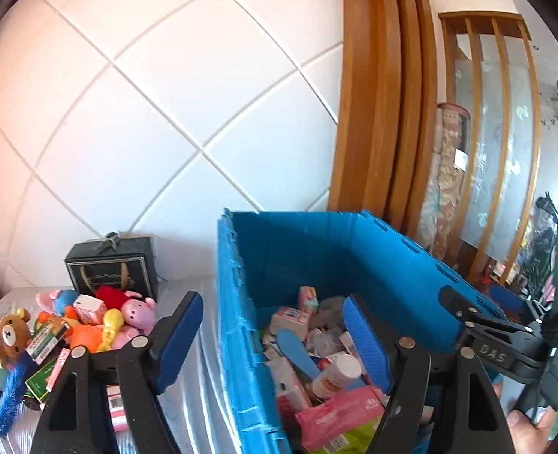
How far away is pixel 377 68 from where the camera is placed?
0.601 meters

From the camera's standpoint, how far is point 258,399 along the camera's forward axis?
5.47 inches

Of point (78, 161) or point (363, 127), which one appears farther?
point (363, 127)

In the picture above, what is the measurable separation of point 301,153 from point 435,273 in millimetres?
553

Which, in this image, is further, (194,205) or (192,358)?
(194,205)

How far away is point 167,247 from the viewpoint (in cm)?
67.9

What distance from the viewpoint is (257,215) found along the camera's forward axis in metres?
0.558

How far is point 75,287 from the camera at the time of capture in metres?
0.466

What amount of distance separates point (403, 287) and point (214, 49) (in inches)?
31.48

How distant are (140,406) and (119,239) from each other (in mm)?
695

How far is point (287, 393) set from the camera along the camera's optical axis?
237 millimetres

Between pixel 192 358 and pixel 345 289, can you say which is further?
pixel 345 289

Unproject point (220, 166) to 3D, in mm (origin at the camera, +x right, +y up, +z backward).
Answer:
(-174, 181, -660)

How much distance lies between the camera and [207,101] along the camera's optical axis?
56.9cm

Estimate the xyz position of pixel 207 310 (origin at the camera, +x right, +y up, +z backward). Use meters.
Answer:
(-0.201, -0.235, -0.604)

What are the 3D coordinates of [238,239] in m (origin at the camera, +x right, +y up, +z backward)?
(-0.100, -0.030, -0.563)

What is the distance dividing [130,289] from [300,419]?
0.558 metres

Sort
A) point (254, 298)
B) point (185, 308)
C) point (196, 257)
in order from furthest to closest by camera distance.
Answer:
1. point (196, 257)
2. point (254, 298)
3. point (185, 308)

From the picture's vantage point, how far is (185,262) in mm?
723

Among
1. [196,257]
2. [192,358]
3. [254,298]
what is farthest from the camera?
[196,257]

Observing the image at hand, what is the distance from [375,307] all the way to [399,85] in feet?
2.367

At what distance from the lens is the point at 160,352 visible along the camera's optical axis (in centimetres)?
6.5

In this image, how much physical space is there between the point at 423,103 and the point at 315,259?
776 mm
